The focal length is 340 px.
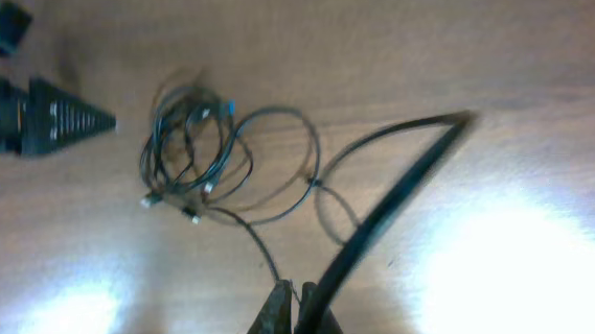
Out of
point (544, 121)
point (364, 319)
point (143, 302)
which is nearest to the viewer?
point (544, 121)

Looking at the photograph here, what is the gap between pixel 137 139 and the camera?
1.339 ft

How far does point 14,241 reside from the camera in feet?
1.458

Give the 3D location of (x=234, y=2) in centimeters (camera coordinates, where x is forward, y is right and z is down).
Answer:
(37.7, -6.9, -18.2)

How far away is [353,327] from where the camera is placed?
1.328 feet

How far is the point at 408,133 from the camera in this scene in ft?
1.218

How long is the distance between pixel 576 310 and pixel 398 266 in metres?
0.202

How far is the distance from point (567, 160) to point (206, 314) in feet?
1.482

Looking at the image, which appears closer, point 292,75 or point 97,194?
point 292,75

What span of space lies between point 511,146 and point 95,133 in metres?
0.430

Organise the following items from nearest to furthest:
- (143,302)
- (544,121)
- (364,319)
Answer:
(544,121), (364,319), (143,302)

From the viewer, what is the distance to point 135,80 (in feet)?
1.313

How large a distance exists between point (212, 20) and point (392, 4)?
0.197 m

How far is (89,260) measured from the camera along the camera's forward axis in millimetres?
435

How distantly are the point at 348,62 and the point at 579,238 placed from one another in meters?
0.317

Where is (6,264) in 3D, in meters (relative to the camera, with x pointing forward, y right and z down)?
(0.450, -0.389, 0.131)

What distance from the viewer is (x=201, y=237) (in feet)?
1.357

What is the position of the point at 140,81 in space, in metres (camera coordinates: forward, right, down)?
(0.400, -0.184, -0.100)

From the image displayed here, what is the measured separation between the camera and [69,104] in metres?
0.310

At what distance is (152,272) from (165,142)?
168 millimetres

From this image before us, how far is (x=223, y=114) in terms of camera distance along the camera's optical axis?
39.2 cm

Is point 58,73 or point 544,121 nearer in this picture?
point 544,121

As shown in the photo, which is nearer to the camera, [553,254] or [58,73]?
[553,254]
